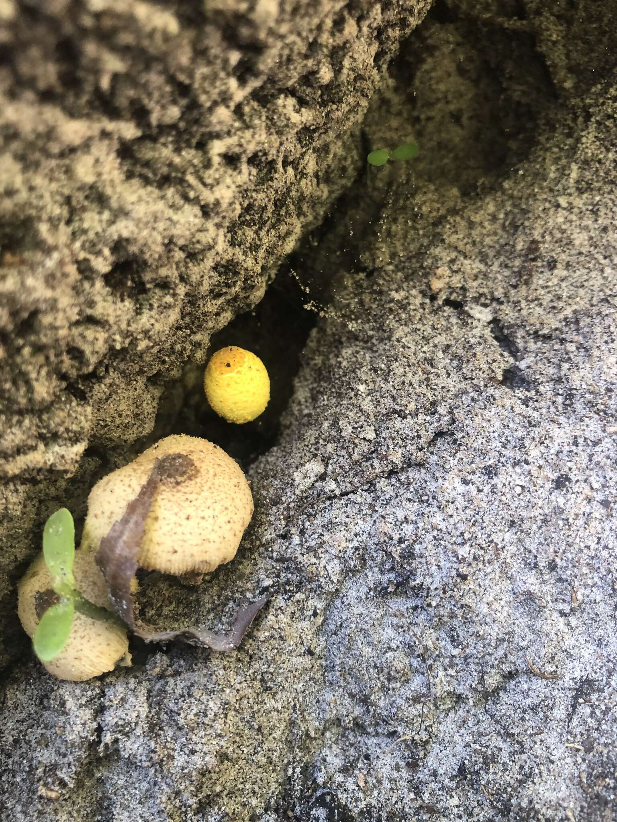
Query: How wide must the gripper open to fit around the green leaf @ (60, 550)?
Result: 0.4 centimeters
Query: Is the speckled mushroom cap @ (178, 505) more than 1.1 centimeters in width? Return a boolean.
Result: true
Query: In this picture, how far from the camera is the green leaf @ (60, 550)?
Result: 11.9 centimeters
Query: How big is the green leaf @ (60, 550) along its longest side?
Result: 1.2 centimeters
